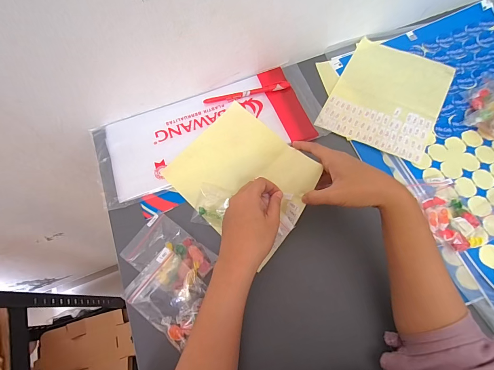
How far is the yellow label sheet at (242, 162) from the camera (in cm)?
39.4
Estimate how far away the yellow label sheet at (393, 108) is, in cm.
46.1
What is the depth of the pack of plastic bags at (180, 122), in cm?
45.0
